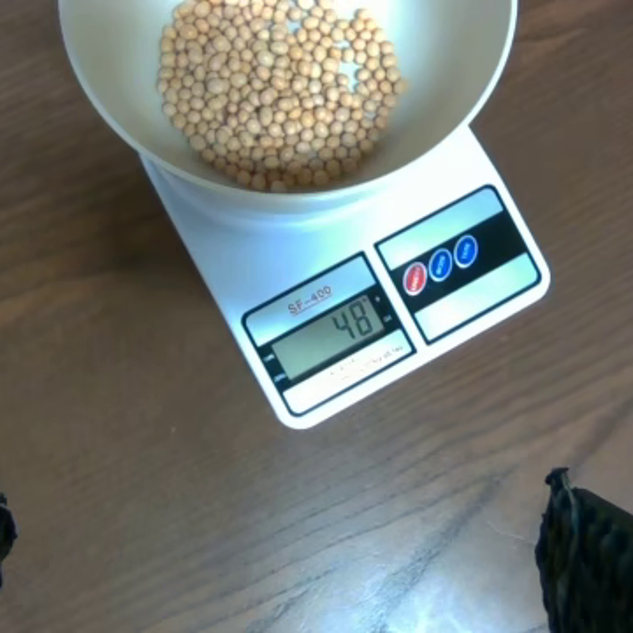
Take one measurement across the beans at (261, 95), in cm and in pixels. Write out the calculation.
Real span ≈ 11.0 cm
Edge pixels: (160, 95), (400, 95)
Span in pixels = 400 - 160 = 240 px
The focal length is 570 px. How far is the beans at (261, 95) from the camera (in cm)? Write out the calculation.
Depth = focal length × real span / span in pixels = 570 × 11.0 / 240 = 26.1 cm
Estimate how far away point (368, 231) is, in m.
0.276
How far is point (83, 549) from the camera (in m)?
0.273
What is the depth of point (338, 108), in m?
0.261
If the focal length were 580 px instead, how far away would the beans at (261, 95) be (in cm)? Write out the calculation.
Depth = focal length × real span / span in pixels = 580 × 11.0 / 240 = 26.6 cm
